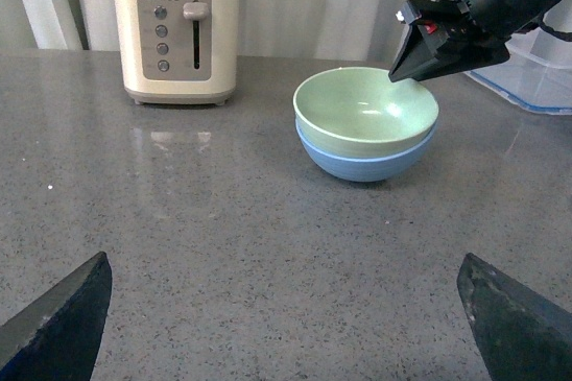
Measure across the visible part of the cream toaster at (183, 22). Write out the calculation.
Physical size ≈ 14.4 cm
Opposite edges: (117, 22), (237, 23)
Size in the image = sqrt((237 - 117)^2 + (23 - 22)^2) = 120 px
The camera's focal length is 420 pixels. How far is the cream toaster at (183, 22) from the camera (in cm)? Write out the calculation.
Distance = focal length * physical size / size in the image = 420 * 14.4 / 120 = 50.4 cm
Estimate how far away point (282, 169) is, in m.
0.44
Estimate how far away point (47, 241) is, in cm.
33.2
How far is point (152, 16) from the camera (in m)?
0.48
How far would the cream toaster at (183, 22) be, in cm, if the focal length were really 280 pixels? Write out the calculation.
Distance = focal length * physical size / size in the image = 280 * 14.4 / 120 = 33.6 cm
